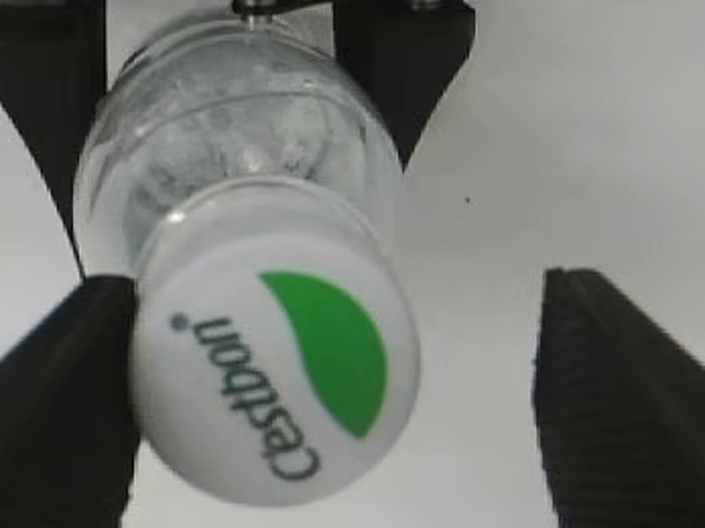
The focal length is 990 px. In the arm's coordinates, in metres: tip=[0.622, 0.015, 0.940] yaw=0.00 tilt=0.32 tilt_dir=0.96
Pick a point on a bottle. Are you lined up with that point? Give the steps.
Bottle: pixel (248, 242)
Where the gripper would land: (345, 347)
Error right in the picture: about -0.013 m
Error up in the picture: about 0.018 m
Picture right, in the arm's axes = (cos(yaw), sin(yaw)) = (cos(0.00), sin(0.00)) = (1.000, 0.000)
Picture up, in the arm's axes = (-sin(yaw), cos(yaw)) = (0.000, 1.000)
Move = error right * picture right + error up * picture up = -0.013 * (1.000, 0.000) + 0.018 * (0.000, 1.000) = (-0.013, 0.018) m
New position = tip + move = (0.622, 0.015) + (-0.013, 0.018) = (0.609, 0.033) m
Distance to move = sqrt((-0.013)^2 + 0.018^2) = 0.022 m
Lined up (within 0.02 m)? 0.022 >= 0.02, so no
